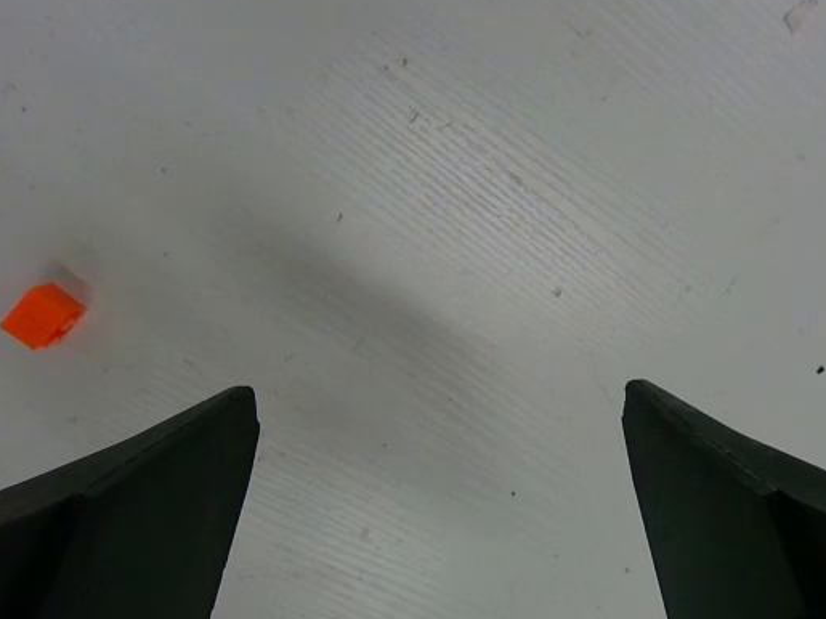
Along the approach vector, what's the offset from the TCP to the red-orange lego at 47,311 (millimetres)? 49
How far to the left or right of where the gripper is pointing is the red-orange lego at 47,311 (millimetres)? left: 126
